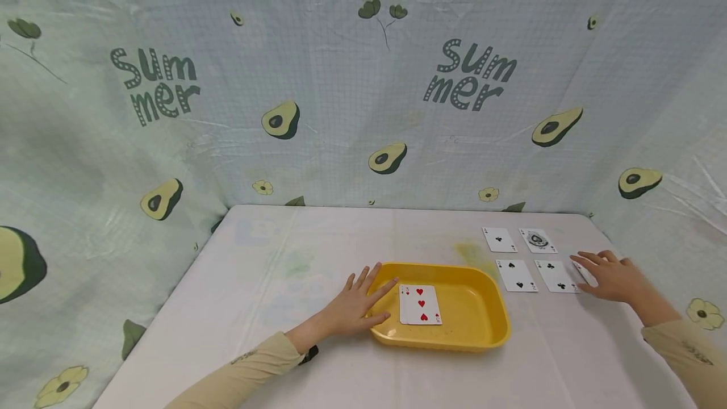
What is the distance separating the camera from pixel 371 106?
1.866 feet

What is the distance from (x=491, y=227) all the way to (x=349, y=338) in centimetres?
46.9

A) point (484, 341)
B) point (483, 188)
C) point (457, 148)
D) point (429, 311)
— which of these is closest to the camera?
point (484, 341)

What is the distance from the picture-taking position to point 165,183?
0.520 metres

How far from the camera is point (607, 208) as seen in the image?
687mm

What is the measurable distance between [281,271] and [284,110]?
392 mm

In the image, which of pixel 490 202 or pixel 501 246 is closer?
pixel 501 246

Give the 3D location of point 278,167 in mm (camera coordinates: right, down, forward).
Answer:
(-227, -108, 701)

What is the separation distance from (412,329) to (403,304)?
54 mm

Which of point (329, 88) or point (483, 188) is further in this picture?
point (483, 188)

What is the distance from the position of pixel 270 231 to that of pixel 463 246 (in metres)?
0.483

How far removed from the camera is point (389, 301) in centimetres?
54.4

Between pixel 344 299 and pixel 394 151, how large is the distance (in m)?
0.387

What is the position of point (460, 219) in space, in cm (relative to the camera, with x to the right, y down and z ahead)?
(25.5, 4.3, 73.9)

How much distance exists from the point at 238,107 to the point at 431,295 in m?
0.601

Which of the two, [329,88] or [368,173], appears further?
[368,173]

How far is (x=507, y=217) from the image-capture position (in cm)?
74.9

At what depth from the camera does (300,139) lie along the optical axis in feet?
2.111

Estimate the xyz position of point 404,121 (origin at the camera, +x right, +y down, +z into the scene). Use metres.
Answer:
(0.083, -0.206, 0.601)

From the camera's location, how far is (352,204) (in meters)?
0.779

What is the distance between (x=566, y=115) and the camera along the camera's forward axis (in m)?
0.584

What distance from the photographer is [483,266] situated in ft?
2.014

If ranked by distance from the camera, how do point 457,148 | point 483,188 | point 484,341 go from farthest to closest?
1. point 483,188
2. point 457,148
3. point 484,341
